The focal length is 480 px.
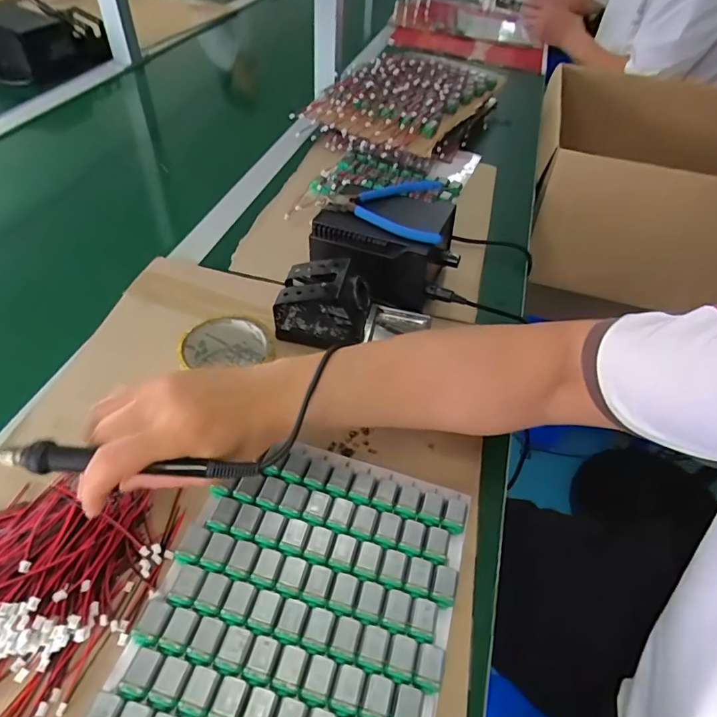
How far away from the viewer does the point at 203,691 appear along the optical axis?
298 mm

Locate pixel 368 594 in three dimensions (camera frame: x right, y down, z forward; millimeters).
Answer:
(8, 169, 343)

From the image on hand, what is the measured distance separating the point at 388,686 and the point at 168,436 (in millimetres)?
213

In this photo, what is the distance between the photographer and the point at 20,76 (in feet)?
3.066

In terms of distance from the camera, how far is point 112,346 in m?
0.489

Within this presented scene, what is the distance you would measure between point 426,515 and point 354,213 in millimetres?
334

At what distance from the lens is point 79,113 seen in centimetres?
107.6

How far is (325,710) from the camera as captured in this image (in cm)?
29.6

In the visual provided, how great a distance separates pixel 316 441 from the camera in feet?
1.436

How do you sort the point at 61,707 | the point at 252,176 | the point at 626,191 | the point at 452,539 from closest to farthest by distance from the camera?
the point at 61,707
the point at 452,539
the point at 626,191
the point at 252,176

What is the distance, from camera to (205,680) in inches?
11.86

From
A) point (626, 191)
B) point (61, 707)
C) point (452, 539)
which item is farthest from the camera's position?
point (626, 191)

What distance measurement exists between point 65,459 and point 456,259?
42.9 centimetres

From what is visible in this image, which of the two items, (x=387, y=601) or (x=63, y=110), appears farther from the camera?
(x=63, y=110)

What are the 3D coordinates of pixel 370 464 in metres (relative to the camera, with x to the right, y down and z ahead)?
(0.011, 0.093, 0.421)

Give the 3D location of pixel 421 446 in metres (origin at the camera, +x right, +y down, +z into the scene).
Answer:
(0.058, 0.081, 0.441)

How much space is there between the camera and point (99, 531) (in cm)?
35.1

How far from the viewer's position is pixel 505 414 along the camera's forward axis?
397 mm

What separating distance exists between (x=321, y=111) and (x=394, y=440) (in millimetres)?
604

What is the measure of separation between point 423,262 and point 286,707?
398 mm

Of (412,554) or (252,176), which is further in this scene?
(252,176)

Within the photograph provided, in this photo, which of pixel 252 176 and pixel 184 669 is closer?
pixel 184 669

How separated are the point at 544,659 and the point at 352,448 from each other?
30.8cm
